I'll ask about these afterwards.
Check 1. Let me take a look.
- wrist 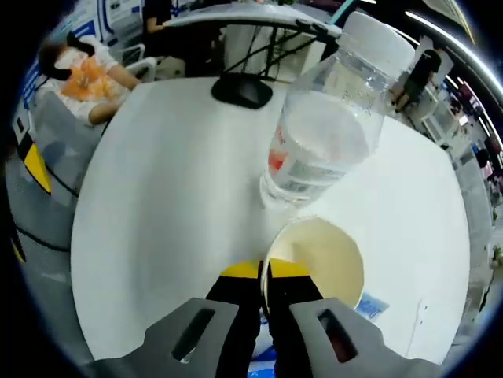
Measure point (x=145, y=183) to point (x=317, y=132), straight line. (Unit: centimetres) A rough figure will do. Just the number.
19
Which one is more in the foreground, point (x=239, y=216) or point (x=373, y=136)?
point (x=373, y=136)
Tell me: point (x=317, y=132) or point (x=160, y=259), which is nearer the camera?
point (x=317, y=132)
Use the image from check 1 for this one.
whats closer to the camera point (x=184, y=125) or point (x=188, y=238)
point (x=188, y=238)
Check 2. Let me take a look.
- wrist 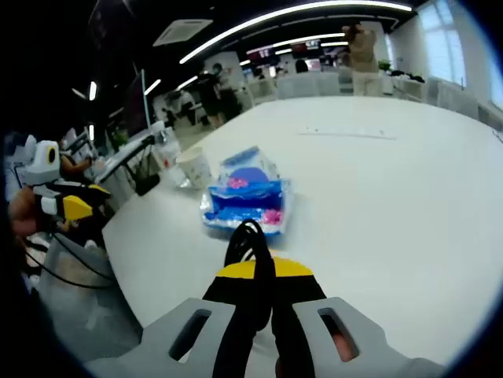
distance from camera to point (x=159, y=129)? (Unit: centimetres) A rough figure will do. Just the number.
32
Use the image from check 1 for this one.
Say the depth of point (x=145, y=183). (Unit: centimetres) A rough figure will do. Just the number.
16
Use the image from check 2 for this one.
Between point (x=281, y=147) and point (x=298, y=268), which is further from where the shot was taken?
point (x=281, y=147)
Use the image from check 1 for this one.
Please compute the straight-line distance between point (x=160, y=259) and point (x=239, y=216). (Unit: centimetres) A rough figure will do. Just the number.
10
